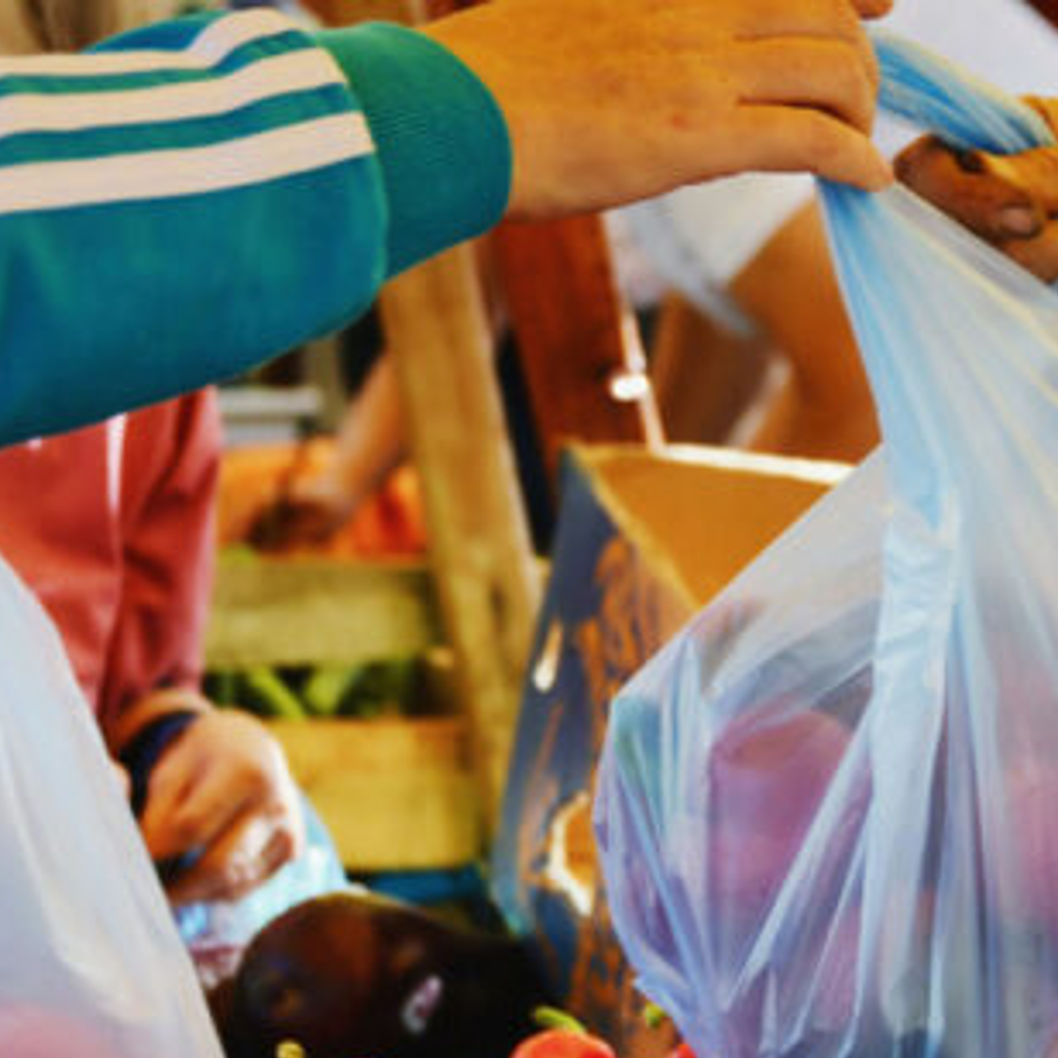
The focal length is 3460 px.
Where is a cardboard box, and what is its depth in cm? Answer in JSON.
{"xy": [599, 647], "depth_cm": 179.1}
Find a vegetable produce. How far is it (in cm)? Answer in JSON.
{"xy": [376, 1001], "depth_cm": 164.1}
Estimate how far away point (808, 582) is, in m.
1.299
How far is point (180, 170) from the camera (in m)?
1.079
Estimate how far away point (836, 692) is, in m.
1.292
